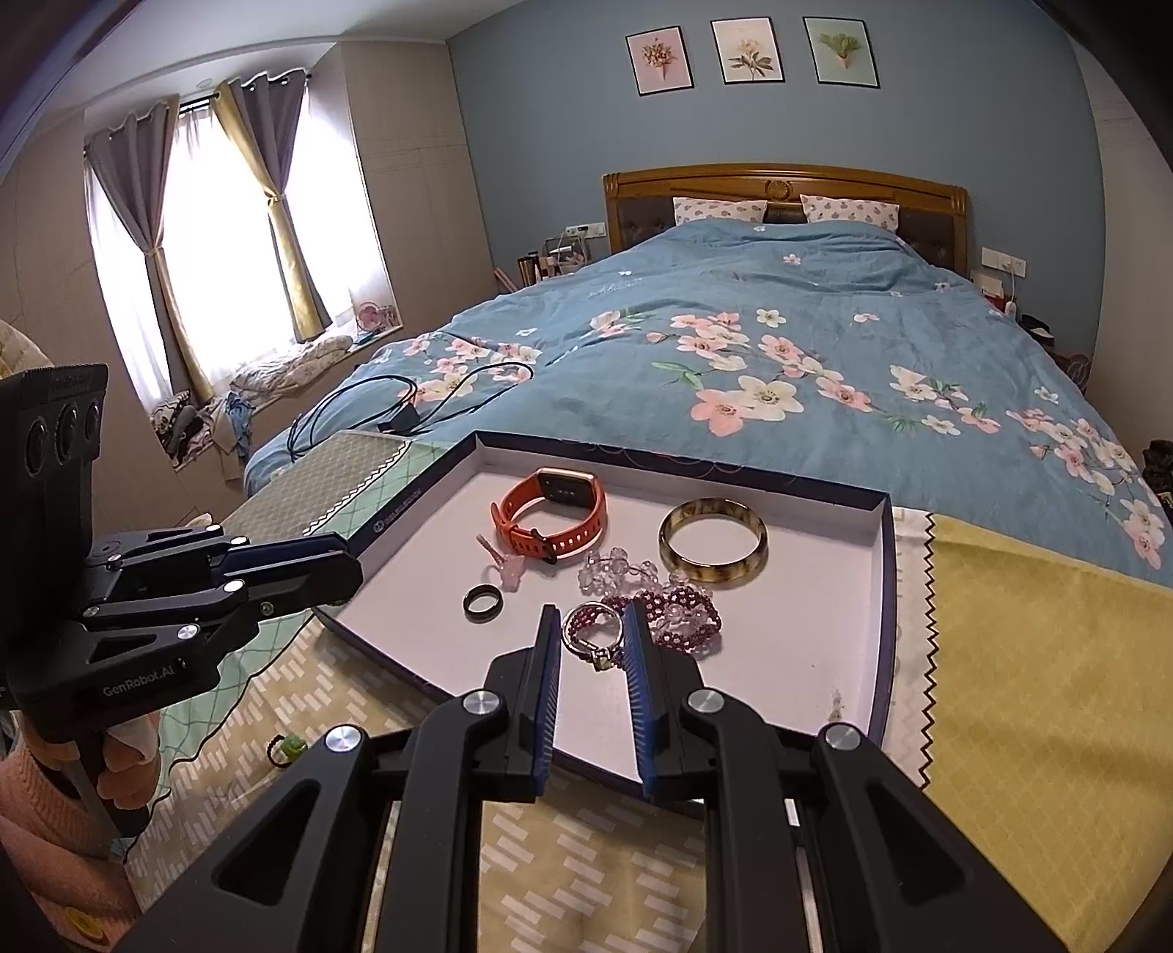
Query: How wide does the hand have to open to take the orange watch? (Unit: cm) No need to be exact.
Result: 7
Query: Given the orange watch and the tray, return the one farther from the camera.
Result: orange watch
